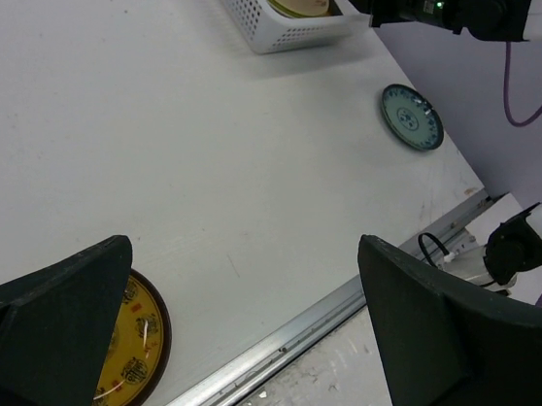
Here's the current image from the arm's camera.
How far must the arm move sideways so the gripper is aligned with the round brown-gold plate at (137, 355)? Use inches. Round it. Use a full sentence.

The side offset from the fingertips to the round brown-gold plate works out to 4 in to the left.

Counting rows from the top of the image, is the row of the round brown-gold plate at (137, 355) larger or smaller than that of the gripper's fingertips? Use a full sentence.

The row number is larger for the round brown-gold plate at (137, 355).

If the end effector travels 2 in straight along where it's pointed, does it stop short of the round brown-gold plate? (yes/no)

no

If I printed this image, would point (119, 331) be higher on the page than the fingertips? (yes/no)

No.

